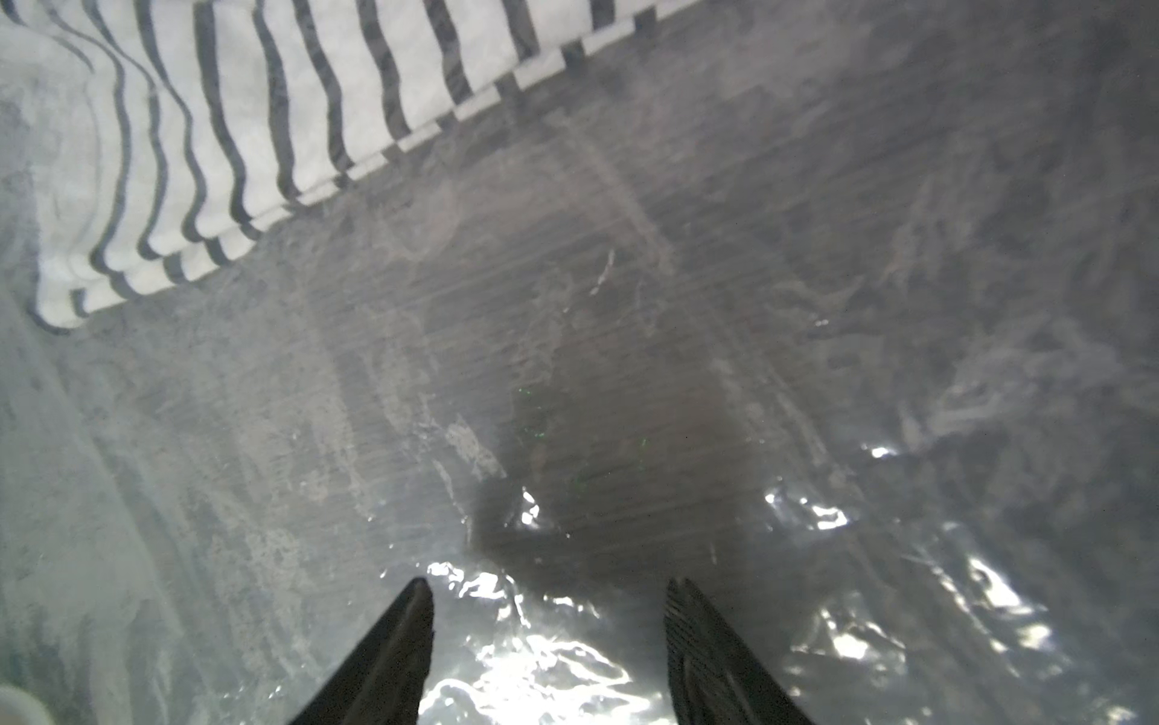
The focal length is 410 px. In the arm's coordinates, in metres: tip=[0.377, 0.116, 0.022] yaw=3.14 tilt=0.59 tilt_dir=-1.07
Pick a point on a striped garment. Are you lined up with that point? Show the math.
Striped garment: at (218, 125)
Where the gripper would land: (571, 584)
Offset right in the picture ≈ -0.115 m
Offset up in the picture ≈ 0.123 m
Picture right, in the arm's axes = (cos(yaw), sin(yaw)) = (cos(3.14), sin(3.14)) = (-1.000, 0.002)
Picture up, in the arm's axes = (-sin(yaw), cos(yaw)) = (-0.002, -1.000)
Move = offset right · picture right + offset up · picture up = -0.115 · (-1.000, 0.002) + 0.123 · (-0.002, -1.000) = (0.115, -0.123) m
Target = tip + move = (0.377, 0.116) + (0.115, -0.123) = (0.492, -0.007) m
Distance to move = √(0.115² + (-0.123)²) = 0.168 m
Lined up (within 0.02 m)? 0.168 ≥ 0.02, so no
